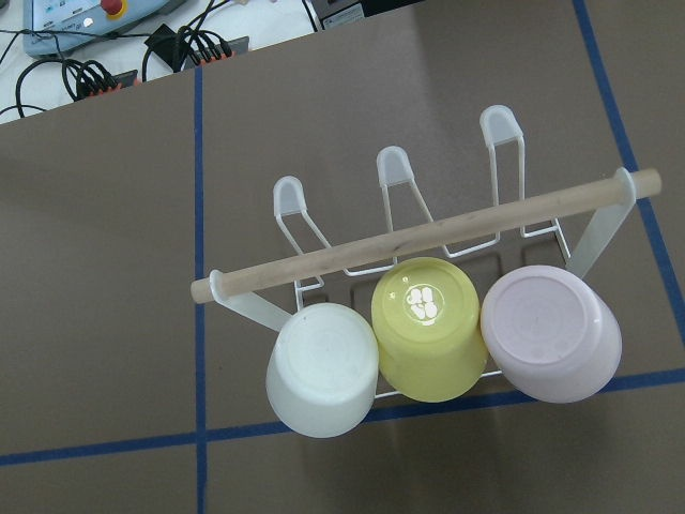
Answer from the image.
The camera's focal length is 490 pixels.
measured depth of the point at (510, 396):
15 inches
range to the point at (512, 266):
16 inches
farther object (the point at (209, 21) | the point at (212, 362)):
the point at (209, 21)
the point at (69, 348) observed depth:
20 inches
